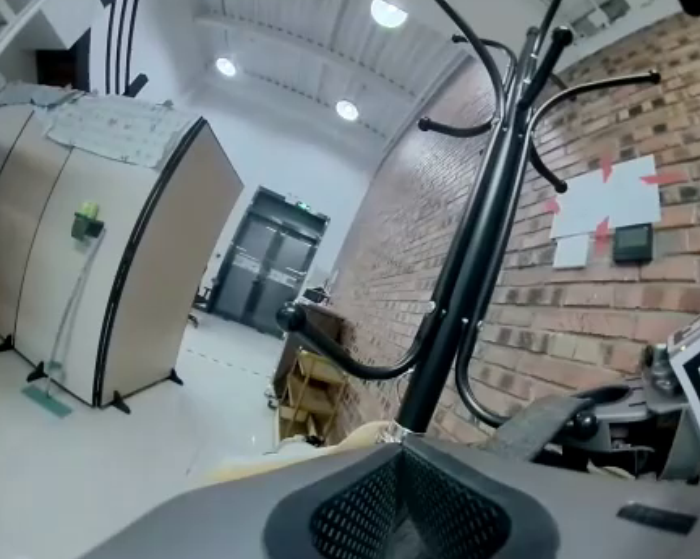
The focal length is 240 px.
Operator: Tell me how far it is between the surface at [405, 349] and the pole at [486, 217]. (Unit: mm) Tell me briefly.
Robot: The estimated distance from the pole at [486, 217] to the surface at [405, 349] is 913 millimeters.
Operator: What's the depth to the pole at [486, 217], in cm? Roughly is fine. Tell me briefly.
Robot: In this image, the depth of the pole at [486, 217] is roughly 22 centimeters.
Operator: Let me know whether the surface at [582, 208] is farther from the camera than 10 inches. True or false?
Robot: true
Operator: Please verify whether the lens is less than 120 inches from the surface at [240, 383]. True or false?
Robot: true
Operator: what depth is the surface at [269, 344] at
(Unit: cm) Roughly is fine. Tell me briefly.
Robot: The depth of the surface at [269, 344] is 381 centimeters.
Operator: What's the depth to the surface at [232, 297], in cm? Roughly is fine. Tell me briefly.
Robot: In this image, the depth of the surface at [232, 297] is roughly 431 centimeters.
